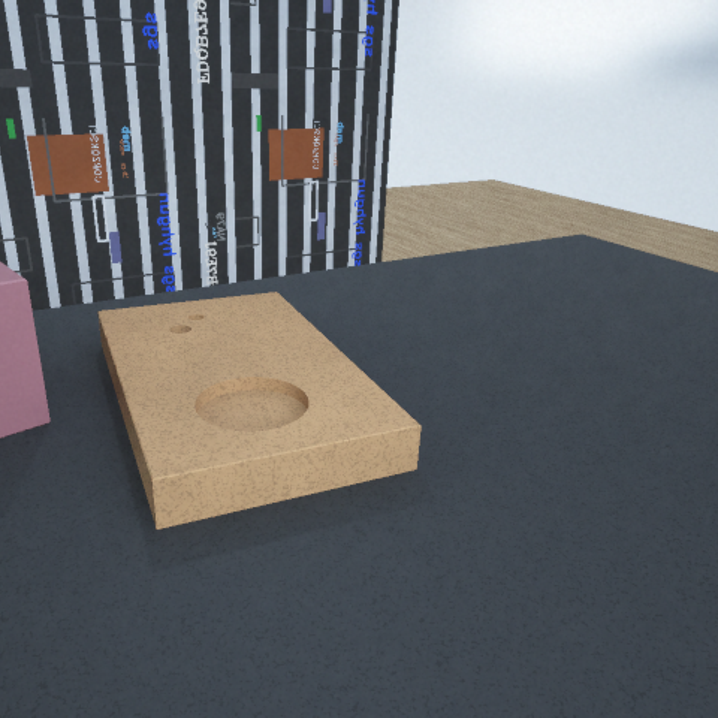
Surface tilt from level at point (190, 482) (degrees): 90°
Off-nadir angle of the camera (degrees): 66°
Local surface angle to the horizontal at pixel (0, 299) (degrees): 90°
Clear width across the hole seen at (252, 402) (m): 0.046 m
